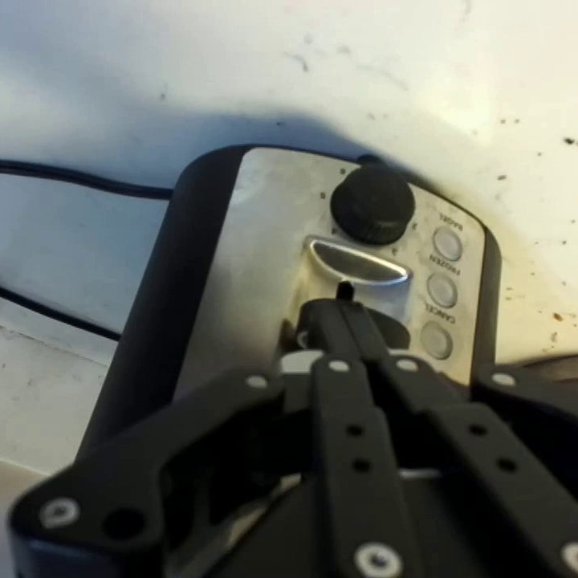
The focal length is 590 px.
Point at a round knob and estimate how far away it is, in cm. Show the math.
Location: (373, 197)
Edge pixels: (346, 177), (402, 233)
Apparent span = sqrt((402 - 346)^2 + (233 - 177)^2) = 79 px
Physical span: about 2.8 cm
Distance = focal length * physical span / apparent span = 590 * 2.8 / 79 = 20.9 cm
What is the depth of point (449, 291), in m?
0.206
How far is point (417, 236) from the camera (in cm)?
21.0
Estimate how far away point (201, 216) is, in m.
0.211
